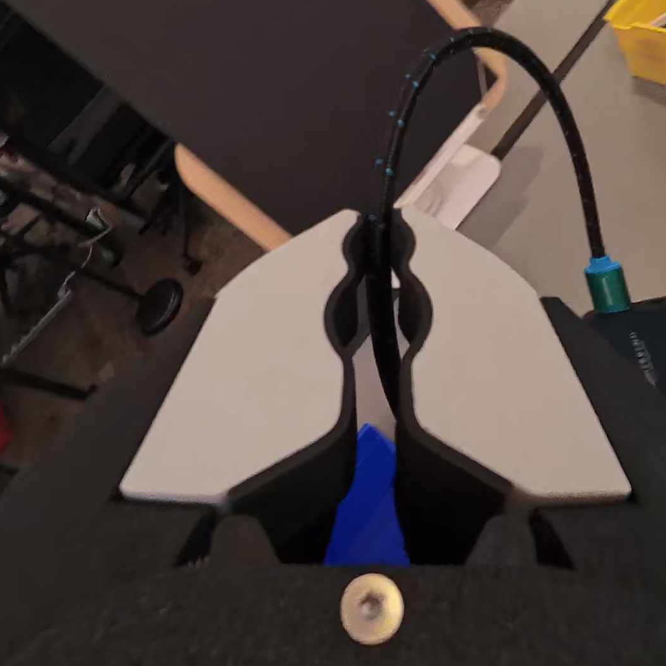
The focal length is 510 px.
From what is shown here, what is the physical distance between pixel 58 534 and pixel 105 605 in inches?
0.55

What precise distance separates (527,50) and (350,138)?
386 mm

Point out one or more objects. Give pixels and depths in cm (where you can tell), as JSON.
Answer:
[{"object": "black braided HDMI cable", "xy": [529, 56]}, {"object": "small dark switch", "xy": [661, 346], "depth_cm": 26.1}, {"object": "teal plug", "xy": [607, 282], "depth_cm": 26.5}]

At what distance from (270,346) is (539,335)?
0.045 metres

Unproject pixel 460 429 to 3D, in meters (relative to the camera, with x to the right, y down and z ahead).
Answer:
(0.018, 0.013, 0.072)

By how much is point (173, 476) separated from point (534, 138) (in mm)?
685

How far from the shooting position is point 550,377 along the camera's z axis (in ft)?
0.254

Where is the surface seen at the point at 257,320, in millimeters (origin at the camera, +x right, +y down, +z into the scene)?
(-12, -3, 92)

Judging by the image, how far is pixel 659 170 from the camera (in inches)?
20.40

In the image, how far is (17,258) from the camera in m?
2.874

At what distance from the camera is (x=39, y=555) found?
65 millimetres

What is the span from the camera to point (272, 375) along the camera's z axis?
0.269 ft

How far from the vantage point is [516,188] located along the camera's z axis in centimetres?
61.9

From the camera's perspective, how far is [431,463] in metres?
0.071

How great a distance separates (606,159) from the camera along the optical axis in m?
0.560
